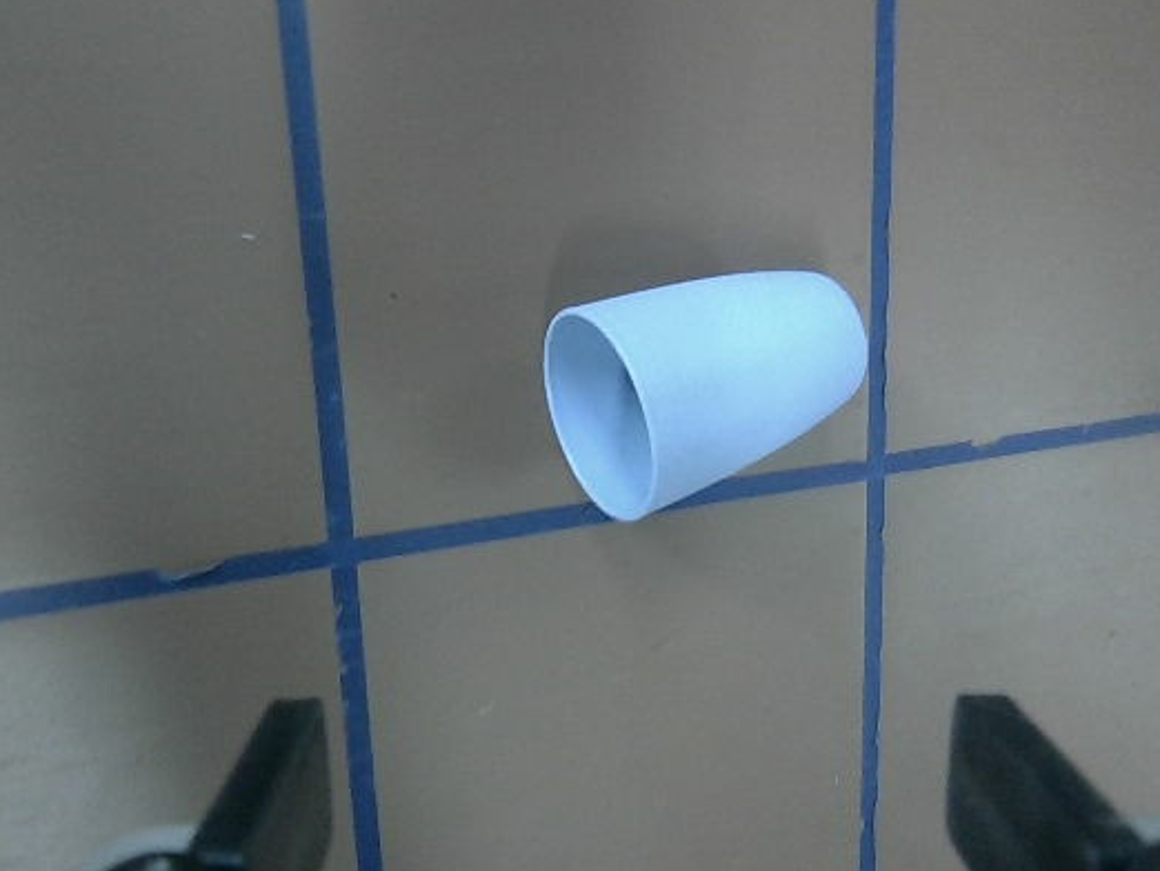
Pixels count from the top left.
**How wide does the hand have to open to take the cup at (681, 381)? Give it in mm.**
70

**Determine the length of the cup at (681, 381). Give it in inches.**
4.7

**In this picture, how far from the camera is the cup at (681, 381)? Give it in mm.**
348

